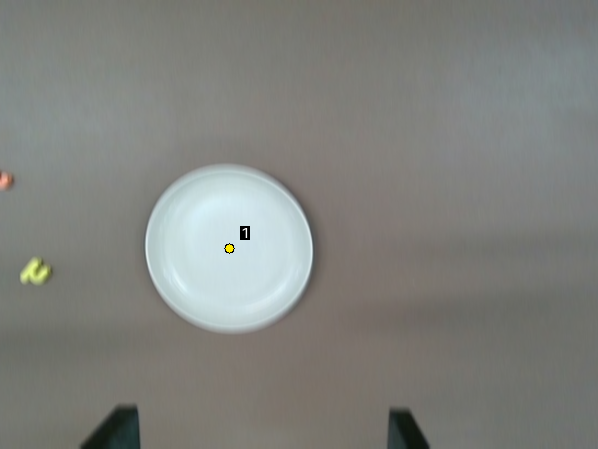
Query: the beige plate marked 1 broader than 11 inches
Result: no
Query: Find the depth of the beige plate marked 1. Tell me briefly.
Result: The estimated depth of the beige plate marked 1 from the camera is 20.5 inches.
